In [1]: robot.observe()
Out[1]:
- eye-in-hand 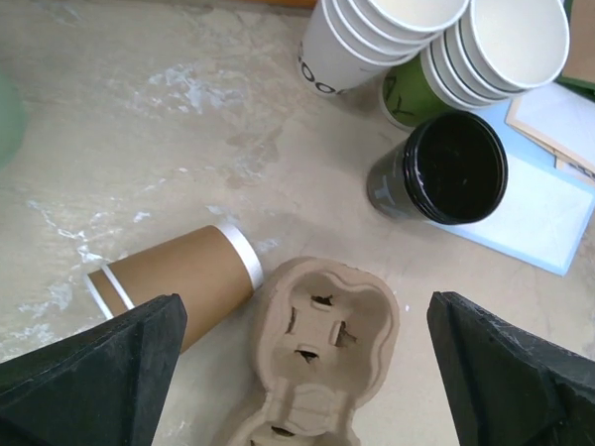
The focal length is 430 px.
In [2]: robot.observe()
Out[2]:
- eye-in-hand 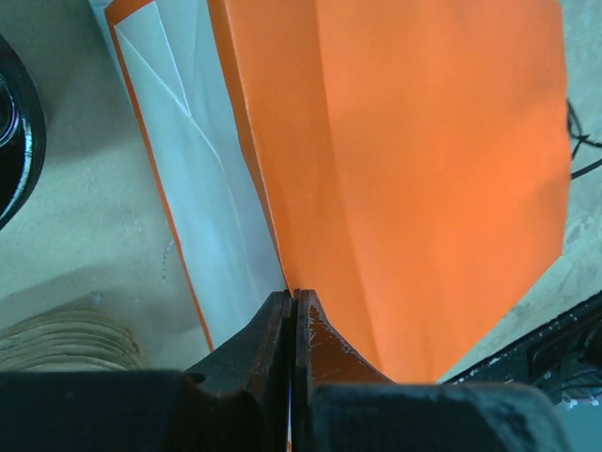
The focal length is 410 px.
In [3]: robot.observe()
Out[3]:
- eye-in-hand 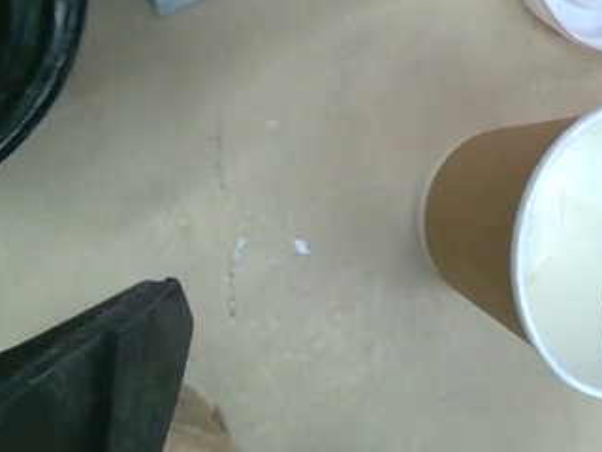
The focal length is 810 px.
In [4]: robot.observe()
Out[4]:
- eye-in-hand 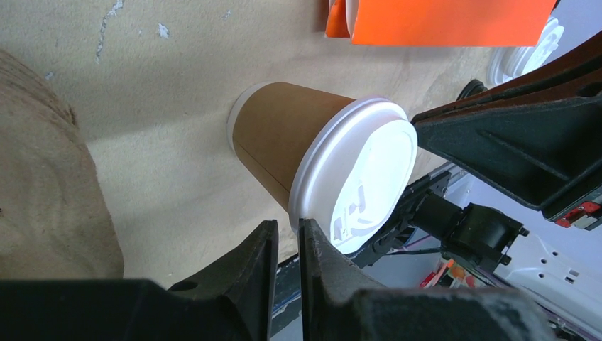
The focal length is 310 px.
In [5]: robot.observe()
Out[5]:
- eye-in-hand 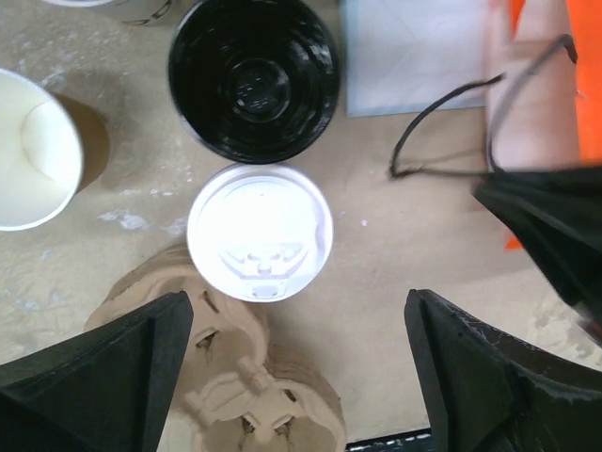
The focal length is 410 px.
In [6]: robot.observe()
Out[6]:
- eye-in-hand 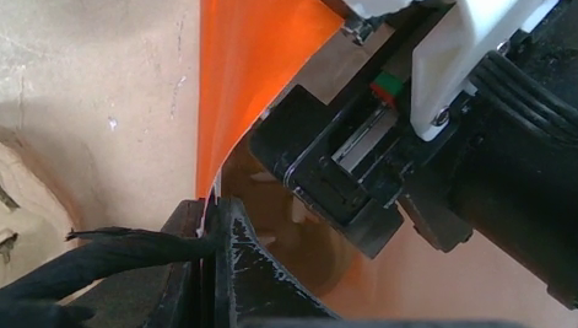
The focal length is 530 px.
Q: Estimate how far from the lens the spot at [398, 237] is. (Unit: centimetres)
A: 41.0
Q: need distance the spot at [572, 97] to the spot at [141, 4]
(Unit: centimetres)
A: 27.1
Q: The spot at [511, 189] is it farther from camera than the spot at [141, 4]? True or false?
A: false
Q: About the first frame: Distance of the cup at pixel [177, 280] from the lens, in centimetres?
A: 28.9
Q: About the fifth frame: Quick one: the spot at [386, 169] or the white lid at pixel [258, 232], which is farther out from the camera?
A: spot at [386, 169]
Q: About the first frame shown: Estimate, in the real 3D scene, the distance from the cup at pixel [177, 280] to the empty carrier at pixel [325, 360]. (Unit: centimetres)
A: 14.1
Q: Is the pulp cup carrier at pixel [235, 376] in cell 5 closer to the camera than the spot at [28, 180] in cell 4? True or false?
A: false
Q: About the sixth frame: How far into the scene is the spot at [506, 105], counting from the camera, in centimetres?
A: 12.6
